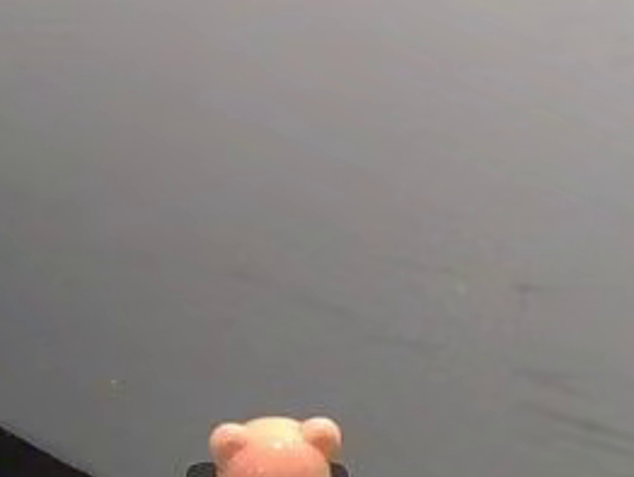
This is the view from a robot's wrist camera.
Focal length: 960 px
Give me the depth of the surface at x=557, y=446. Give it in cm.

49

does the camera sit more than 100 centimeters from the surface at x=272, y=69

no

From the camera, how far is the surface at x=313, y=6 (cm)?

52

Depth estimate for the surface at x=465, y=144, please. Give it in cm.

49

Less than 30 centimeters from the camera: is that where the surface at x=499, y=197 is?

no

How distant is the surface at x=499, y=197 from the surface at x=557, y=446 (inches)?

5

